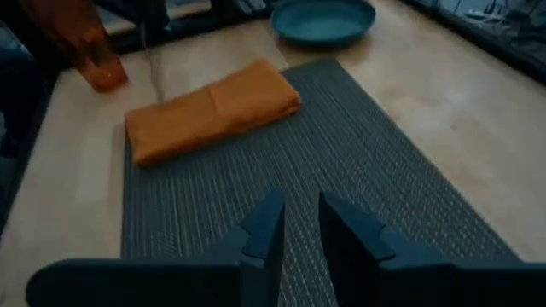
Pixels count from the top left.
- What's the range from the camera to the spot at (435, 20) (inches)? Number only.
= 22.3
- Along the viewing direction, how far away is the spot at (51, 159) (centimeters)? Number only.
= 41.3
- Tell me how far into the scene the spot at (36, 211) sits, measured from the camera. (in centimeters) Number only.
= 34.9
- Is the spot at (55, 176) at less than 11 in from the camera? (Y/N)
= N
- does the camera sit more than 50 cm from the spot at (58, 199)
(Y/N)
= N
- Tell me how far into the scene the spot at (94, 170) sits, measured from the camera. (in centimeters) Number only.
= 38.7
